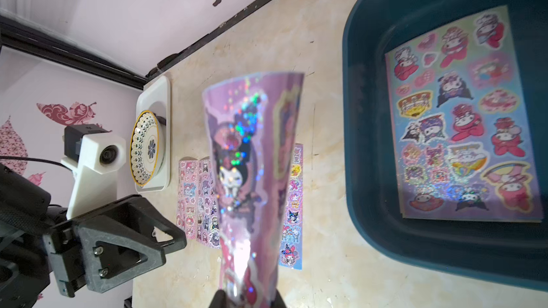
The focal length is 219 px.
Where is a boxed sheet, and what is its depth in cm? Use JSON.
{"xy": [458, 124], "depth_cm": 20.1}
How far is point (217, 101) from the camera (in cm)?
6.1
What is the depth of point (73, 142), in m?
0.204
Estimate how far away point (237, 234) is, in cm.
6.6
